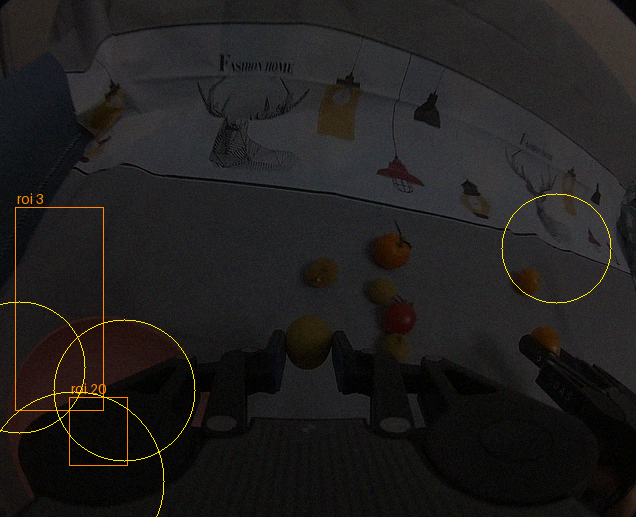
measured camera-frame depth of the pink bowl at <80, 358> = 180 mm
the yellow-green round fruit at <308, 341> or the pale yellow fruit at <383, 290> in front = the yellow-green round fruit
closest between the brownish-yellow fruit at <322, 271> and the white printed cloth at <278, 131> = the brownish-yellow fruit
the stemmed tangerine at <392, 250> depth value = 301 mm
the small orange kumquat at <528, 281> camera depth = 330 mm
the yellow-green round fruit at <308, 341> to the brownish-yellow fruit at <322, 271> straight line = 150 mm
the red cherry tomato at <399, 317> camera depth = 262 mm
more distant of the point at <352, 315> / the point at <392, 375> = the point at <352, 315>
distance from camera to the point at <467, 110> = 447 mm
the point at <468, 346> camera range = 279 mm
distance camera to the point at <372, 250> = 327 mm
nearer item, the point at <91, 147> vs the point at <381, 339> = the point at <381, 339>
